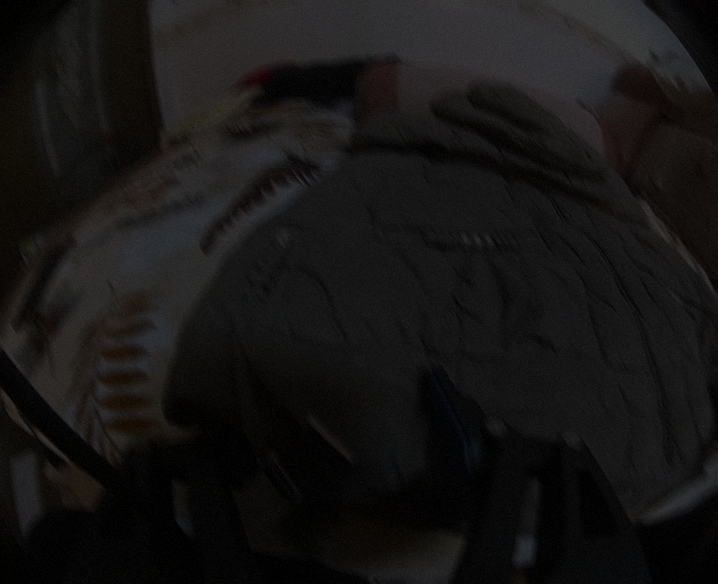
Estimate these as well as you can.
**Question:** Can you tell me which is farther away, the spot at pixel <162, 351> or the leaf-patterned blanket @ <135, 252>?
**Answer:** leaf-patterned blanket @ <135, 252>

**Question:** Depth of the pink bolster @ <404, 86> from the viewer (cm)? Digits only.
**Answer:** 52.4

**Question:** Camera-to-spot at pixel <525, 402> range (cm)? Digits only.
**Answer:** 9.4

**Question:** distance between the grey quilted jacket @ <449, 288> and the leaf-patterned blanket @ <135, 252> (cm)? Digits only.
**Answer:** 28.5

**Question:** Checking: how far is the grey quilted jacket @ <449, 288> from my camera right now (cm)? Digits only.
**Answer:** 14.5

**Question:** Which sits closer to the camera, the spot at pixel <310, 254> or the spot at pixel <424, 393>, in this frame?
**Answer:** spot at pixel <424, 393>

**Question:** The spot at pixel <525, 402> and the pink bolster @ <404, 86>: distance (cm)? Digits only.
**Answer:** 71.8

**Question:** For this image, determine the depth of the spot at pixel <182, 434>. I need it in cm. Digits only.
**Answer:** 10.8

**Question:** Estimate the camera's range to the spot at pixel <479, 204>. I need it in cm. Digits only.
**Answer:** 21.1

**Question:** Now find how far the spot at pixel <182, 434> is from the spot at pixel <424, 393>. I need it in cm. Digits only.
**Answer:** 11.9

